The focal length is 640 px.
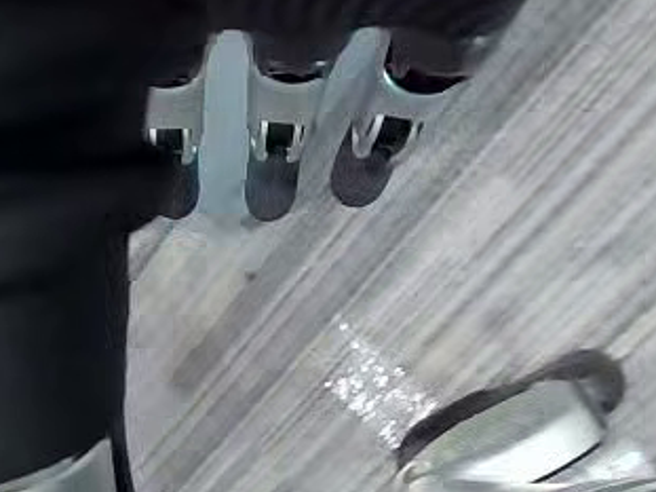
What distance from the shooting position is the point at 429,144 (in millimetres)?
590

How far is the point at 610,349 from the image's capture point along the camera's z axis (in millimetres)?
556

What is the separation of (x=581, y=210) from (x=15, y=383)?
0.577 metres

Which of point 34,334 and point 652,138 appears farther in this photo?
point 652,138

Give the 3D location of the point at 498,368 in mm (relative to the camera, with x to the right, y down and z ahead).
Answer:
(139, 103, 559)

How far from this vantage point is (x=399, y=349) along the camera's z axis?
0.569 metres

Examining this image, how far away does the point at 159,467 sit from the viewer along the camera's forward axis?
0.578m

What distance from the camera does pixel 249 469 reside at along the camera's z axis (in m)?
0.567

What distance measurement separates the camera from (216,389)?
0.582 m

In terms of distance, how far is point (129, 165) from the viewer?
4.9 cm

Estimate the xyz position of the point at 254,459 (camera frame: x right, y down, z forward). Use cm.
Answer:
(-6.5, 19.6, 56.8)

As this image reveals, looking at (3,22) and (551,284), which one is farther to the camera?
(551,284)

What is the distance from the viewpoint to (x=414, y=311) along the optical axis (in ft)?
1.880

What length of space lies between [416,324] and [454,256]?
0.064m

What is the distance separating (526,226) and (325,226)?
0.528ft

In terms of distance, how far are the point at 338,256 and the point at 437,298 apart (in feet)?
0.300

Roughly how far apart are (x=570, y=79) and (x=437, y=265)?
0.557 feet

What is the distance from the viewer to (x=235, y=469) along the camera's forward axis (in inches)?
22.40

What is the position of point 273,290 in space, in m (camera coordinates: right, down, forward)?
(-0.049, 0.039, 0.589)

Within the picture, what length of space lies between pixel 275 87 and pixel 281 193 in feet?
0.353
